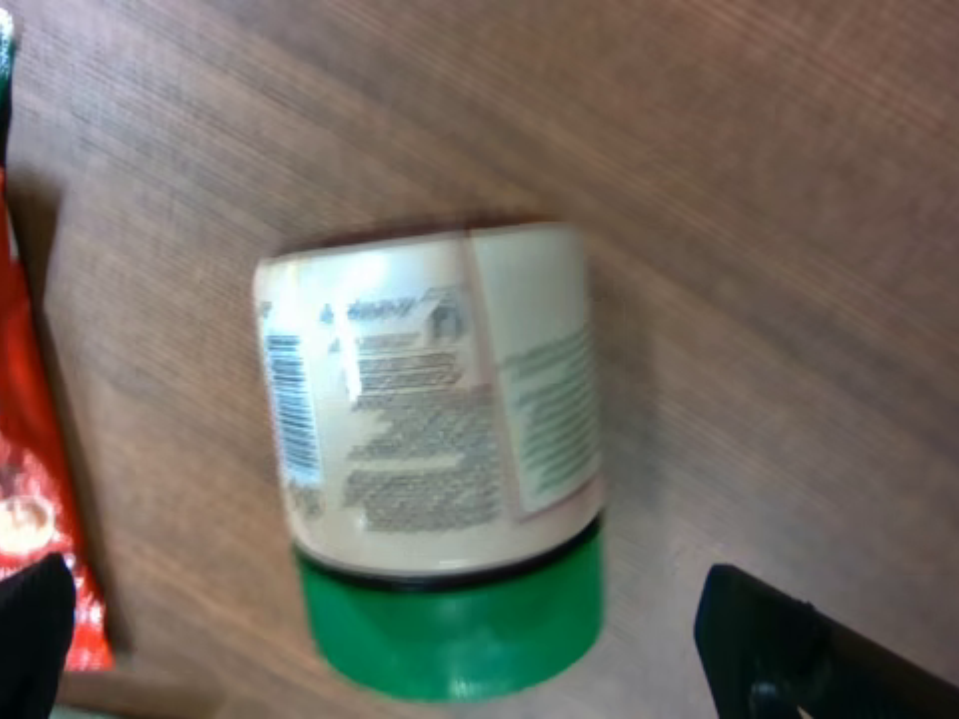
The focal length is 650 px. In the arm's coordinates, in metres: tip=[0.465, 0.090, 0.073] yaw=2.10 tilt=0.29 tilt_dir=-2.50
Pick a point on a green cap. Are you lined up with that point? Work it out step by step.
Green cap: at (434, 646)
Where the gripper would land: (389, 536)
Offset right in the picture ≈ 0.008 m
Offset up in the picture ≈ -0.021 m
Picture right, in the arm's axes = (cos(yaw), sin(yaw)) = (cos(2.10), sin(2.10)) = (-0.505, 0.863)
Picture up, in the arm's axes = (-sin(yaw), cos(yaw)) = (-0.863, -0.505)
Move = offset right × picture right + offset up × picture up = 0.008 × (-0.505, 0.863) + (-0.021) × (-0.863, -0.505) = (0.014, 0.018) m
New position = tip + move = (0.465, 0.090) + (0.014, 0.018) = (0.479, 0.108) m
Length of the move = √(0.014² + 0.018²) = 0.023 m
Lined up (within 0.02 m)? 0.023 ≥ 0.02, so no
